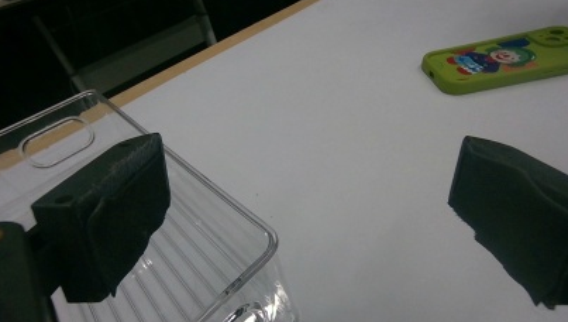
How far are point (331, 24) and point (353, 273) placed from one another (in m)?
0.431

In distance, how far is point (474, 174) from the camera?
8.1 centimetres

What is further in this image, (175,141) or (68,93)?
(68,93)

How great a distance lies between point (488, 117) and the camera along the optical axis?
10.30 inches

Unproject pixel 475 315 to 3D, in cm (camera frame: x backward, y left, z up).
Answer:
(-15.3, -9.7, -7.8)

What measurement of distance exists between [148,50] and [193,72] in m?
1.429

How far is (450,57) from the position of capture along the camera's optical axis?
1.065 ft

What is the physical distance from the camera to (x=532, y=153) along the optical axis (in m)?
0.223

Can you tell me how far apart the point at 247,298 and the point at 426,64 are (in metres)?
0.306

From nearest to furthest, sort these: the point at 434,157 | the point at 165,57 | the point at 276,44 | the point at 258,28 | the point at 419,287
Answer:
the point at 419,287 < the point at 434,157 < the point at 276,44 < the point at 258,28 < the point at 165,57

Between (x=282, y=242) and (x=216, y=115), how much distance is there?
7.56 inches

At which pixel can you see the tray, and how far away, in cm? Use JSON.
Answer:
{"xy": [221, 250], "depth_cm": 21.0}

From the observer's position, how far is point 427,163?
235 mm

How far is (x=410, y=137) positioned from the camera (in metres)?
0.260

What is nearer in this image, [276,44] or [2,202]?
[2,202]

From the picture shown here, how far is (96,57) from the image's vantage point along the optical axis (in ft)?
5.115

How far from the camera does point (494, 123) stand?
0.254 meters

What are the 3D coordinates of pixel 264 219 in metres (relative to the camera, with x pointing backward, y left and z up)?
(-0.224, 0.014, -0.043)
